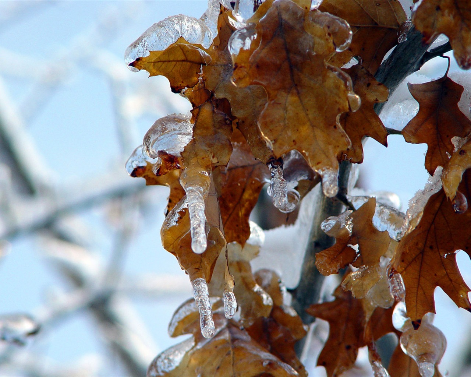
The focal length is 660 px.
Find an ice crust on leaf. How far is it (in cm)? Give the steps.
Position in the image: (167, 37)
Edges: (125, 51), (205, 25)
Span in pixels = √((205 − 125)² + (51 − 25)²) = 84 px
Physical span ≈ 4.6 cm
Distance = focal length × physical span / span in pixels = 660 × 4.6 / 84 = 36.1 cm
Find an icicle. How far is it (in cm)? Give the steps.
Position in the image: (197, 205)
Edges: (194, 168), (199, 253)
Span in pixels = √((199 − 194)² + (253 − 168)²) = 85 px
Physical span ≈ 4.3 cm
Distance = focal length × physical span / span in pixels = 660 × 4.3 / 85 = 33.4 cm
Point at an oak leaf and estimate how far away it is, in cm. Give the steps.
Position in the image: (239, 191)
Edges: (233, 240), (243, 138)
Span in pixels = √((243 − 233)² + (240 − 138)²) = 102 px
Physical span ≈ 6.4 cm
Distance = focal length × physical span / span in pixels = 660 × 6.4 / 102 = 41.4 cm
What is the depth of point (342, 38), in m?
0.320
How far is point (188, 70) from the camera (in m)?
0.354
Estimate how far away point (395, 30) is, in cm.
37.0
